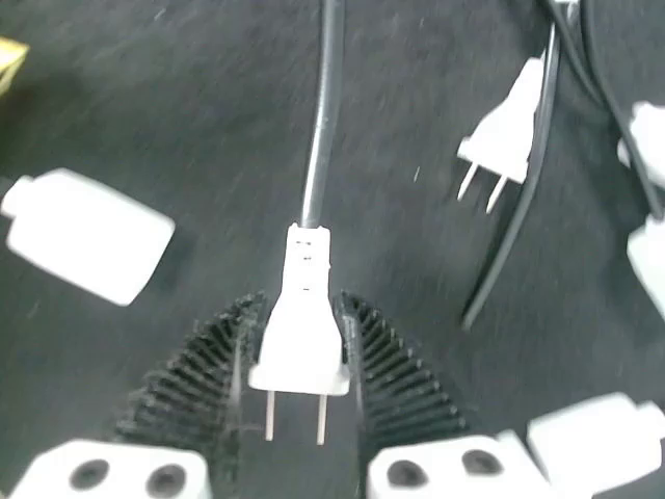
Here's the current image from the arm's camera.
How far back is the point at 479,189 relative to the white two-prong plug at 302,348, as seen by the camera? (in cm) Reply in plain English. 7.7 centimetres farther.
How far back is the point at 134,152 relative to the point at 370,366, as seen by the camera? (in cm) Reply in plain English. 7.9 centimetres farther.
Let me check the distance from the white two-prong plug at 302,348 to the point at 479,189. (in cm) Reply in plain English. Close to 11.3 centimetres.
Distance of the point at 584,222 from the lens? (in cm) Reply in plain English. 19.8 centimetres from the camera.
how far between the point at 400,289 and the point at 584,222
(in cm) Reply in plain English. I get 8.1 centimetres.
